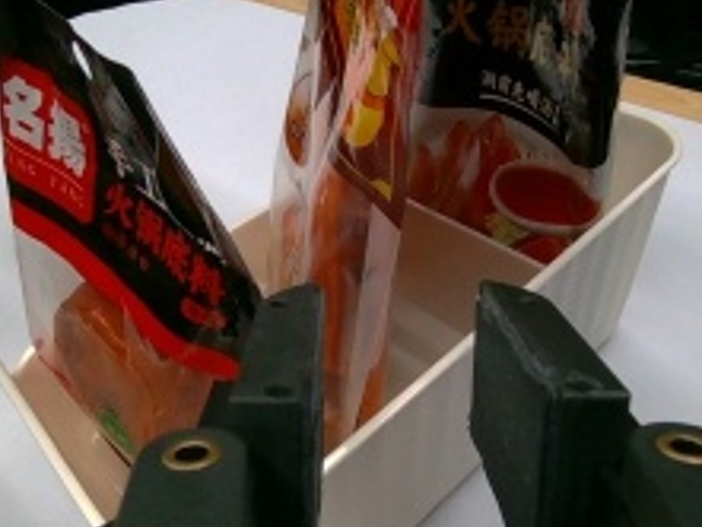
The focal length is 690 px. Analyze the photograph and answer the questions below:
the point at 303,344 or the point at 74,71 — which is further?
the point at 74,71

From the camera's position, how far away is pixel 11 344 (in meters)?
0.334

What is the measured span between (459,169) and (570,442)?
213 millimetres

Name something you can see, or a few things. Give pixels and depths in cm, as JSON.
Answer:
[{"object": "small red sauce packet", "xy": [100, 230], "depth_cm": 17.0}]

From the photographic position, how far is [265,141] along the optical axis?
0.463m

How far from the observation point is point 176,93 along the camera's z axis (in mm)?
532

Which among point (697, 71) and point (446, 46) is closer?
point (446, 46)

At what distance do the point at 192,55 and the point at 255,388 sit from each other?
561mm

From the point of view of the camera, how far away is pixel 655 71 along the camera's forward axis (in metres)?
1.841

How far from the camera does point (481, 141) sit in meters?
0.264

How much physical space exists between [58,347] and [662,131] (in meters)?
0.220

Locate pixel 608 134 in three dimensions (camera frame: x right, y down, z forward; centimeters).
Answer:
(7.7, -3.8, 20.8)

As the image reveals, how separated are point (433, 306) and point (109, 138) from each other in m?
0.177

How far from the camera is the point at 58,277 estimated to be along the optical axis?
18.8 centimetres

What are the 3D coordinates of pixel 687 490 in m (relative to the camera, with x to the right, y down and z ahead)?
(0.030, 0.020, 0.061)

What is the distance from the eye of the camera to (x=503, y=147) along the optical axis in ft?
0.835

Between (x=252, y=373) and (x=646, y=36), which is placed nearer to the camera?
(x=252, y=373)

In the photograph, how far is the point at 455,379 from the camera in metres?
0.190
